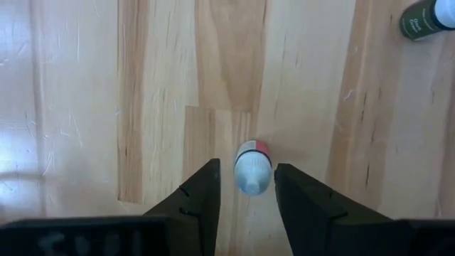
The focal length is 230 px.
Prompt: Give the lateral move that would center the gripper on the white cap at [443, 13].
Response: Right 3.1 in

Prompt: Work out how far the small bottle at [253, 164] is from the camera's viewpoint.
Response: 4.2 in

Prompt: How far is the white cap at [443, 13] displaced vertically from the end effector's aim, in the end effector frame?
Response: Up 2.7 in

